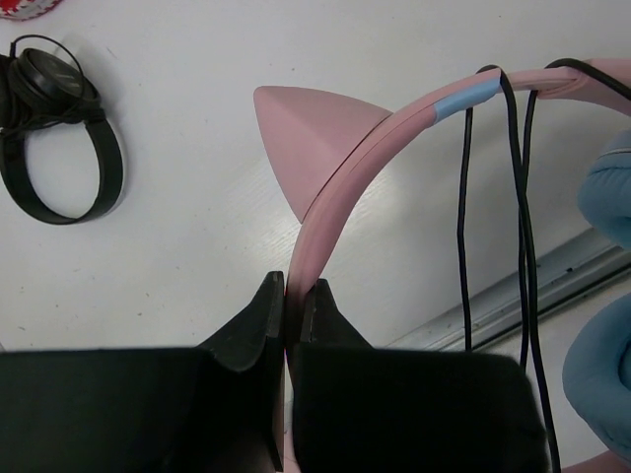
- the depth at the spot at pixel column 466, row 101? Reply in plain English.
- About 120 millimeters.
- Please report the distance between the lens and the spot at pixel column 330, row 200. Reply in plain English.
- 121 millimeters or so.
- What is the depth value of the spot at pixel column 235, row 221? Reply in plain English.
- The camera is 364 millimeters from the spot at pixel column 235, row 221.
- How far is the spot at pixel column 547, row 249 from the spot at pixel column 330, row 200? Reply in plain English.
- Just about 243 millimeters.
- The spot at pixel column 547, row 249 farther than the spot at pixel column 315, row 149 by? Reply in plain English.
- Roughly 167 millimeters.
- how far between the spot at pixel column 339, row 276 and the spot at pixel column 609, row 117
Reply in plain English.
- Looks like 231 millimeters.
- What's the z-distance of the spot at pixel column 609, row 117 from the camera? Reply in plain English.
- It's about 267 millimeters away.
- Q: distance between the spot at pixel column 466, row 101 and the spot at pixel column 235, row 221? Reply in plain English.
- Approximately 274 millimeters.
